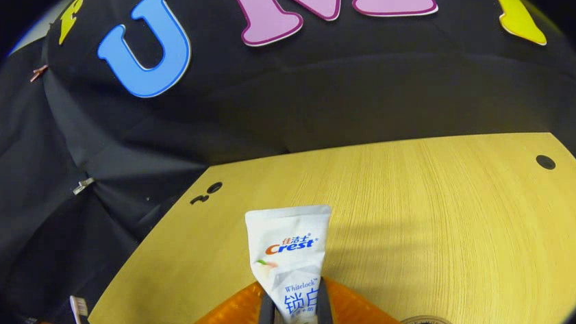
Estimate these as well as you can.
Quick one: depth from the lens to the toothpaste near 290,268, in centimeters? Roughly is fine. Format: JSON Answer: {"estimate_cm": 11}
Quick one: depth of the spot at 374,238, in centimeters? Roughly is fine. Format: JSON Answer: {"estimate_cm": 28}
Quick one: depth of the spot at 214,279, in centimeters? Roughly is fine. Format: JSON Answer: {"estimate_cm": 31}
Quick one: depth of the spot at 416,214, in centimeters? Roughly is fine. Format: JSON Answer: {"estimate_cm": 28}
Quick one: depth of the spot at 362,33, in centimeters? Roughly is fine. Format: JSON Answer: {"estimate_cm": 33}
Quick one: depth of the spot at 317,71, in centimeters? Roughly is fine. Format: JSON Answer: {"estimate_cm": 42}
